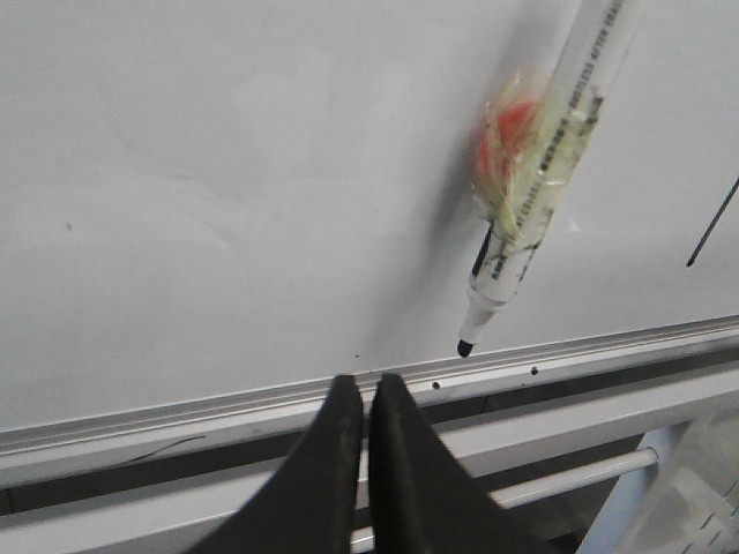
The marker at (543,173) closer than 10 cm to the lens? Reply YES or NO. NO
What depth does the camera see pixel (334,69) at, in centimetres? Reply in plain English. Maybe 13.8 cm.
Need the closer of pixel (89,87) and pixel (547,197) to the camera. Reply in plain English. That would be pixel (89,87).
Need the farther of pixel (72,254) and pixel (463,192) from the camera. Reply in plain English. Looks like pixel (463,192).
Check whether the distance from the camera to pixel (198,162) is below 7 cm. Reply YES or NO. NO
